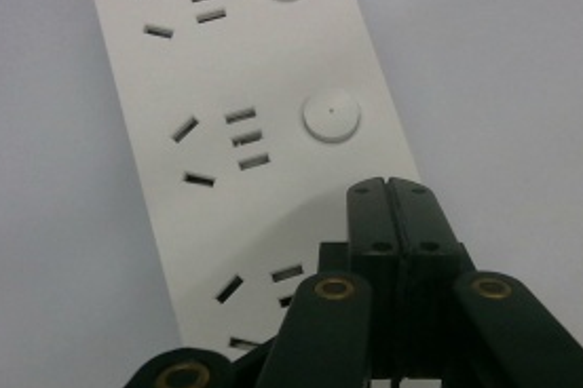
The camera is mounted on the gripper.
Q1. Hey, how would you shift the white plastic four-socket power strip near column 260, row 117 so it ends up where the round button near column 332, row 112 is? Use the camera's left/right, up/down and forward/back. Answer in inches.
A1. 0.7 to the right, 0.0 up, 0.0 forward

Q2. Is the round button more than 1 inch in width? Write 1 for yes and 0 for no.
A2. 0

